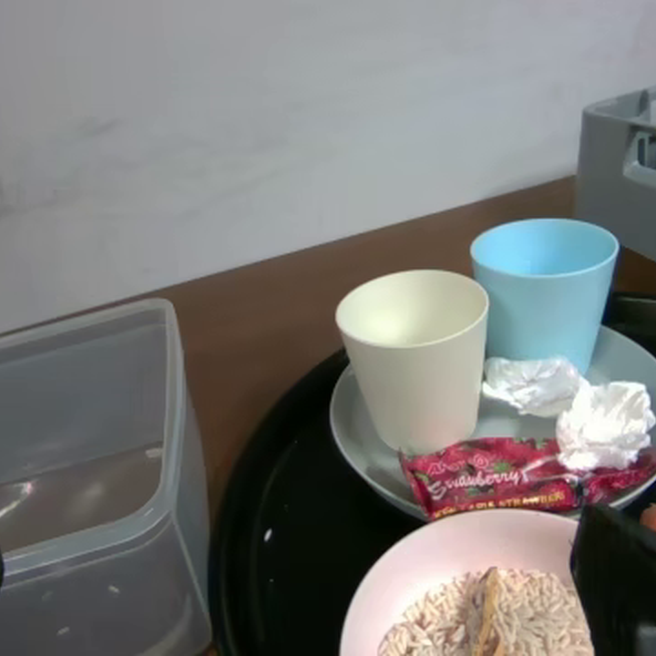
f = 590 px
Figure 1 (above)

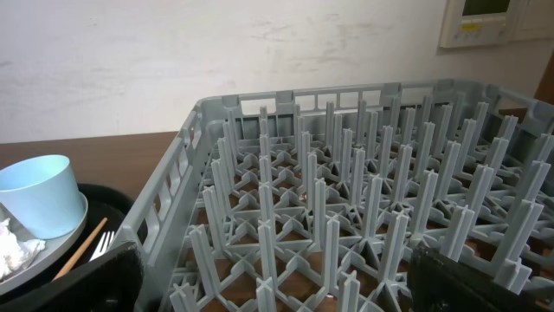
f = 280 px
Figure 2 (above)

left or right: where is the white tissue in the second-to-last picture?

right

